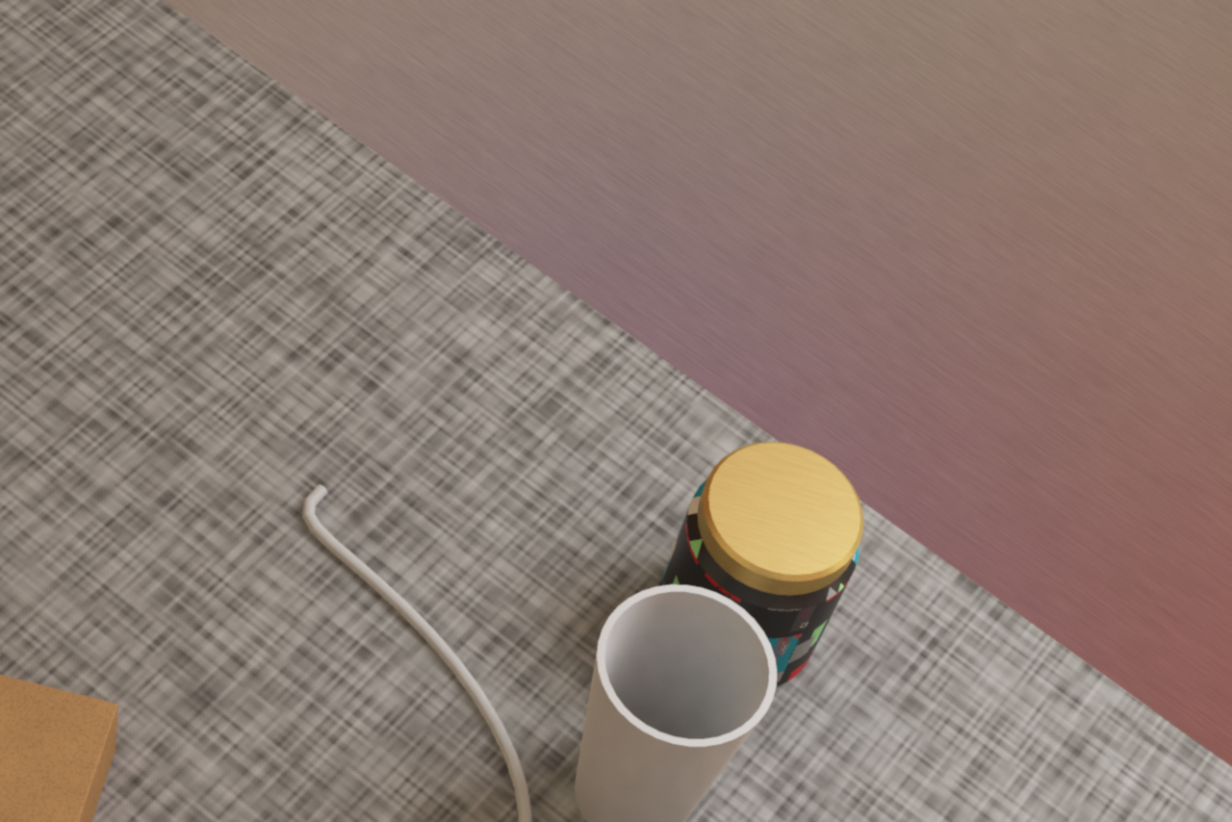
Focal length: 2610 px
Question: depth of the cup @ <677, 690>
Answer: Approx. 1072 millimetres.

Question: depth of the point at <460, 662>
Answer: Approx. 1108 millimetres.

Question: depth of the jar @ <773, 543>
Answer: Approx. 1061 millimetres.

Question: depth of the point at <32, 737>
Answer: Approx. 1012 millimetres.

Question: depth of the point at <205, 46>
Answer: Approx. 1284 millimetres.

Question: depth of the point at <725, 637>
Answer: Approx. 1035 millimetres.

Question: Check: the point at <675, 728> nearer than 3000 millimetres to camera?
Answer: Yes.

